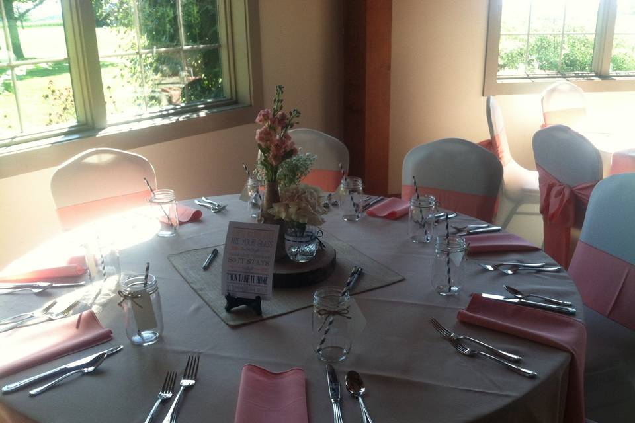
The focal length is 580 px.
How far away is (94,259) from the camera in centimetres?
158

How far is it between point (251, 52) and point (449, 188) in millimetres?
1720

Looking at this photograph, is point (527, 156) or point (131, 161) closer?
point (131, 161)

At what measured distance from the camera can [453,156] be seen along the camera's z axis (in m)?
2.34

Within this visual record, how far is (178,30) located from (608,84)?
3.31 m

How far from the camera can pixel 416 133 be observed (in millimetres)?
4387

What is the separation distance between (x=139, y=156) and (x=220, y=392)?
1.53 m

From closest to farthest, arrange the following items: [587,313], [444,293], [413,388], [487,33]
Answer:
[413,388] < [444,293] < [587,313] < [487,33]

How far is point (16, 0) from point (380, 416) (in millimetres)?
2568

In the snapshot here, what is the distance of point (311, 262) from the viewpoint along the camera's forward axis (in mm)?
1563

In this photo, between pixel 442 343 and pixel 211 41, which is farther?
pixel 211 41

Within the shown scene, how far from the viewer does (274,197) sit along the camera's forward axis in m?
1.61

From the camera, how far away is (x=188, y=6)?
329 cm

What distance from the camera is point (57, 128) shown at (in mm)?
2852

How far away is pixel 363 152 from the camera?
13.3 ft

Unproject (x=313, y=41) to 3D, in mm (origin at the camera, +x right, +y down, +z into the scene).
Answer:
(-24, -1138, 3893)

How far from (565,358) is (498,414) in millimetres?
241

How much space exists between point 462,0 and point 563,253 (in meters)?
2.36

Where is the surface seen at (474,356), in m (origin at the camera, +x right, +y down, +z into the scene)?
(0.32, 0.30, 1.18)

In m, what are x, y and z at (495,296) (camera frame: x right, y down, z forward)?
(0.44, 0.21, 1.42)

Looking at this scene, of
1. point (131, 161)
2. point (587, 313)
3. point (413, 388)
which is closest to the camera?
point (413, 388)

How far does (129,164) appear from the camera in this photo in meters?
2.36

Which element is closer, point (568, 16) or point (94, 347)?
point (94, 347)
